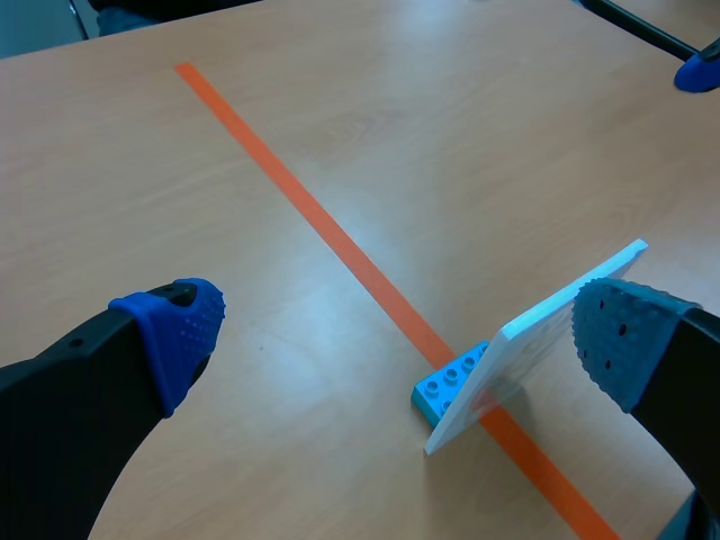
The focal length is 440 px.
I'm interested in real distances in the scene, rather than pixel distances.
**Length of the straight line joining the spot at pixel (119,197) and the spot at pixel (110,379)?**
That's roughly 355 millimetres.

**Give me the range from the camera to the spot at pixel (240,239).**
364 millimetres from the camera.

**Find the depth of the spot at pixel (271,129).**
446 millimetres or so.

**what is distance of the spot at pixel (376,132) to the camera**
I'd estimate 459 millimetres.

